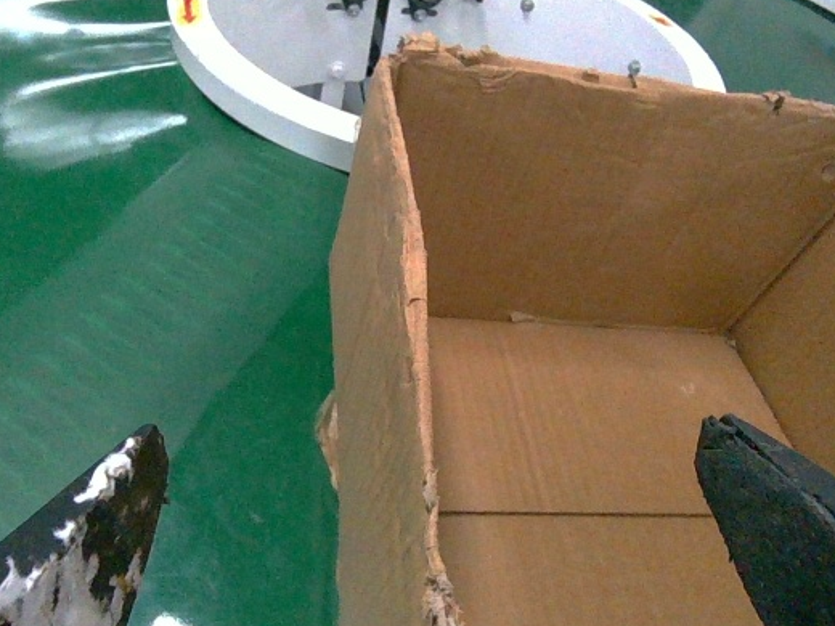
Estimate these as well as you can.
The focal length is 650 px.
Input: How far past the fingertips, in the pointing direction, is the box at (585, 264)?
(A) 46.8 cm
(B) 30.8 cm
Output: (B) 30.8 cm
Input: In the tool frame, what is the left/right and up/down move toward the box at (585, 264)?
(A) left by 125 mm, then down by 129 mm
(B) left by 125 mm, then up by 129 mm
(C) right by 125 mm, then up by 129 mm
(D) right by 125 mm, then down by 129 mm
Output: (D) right by 125 mm, then down by 129 mm
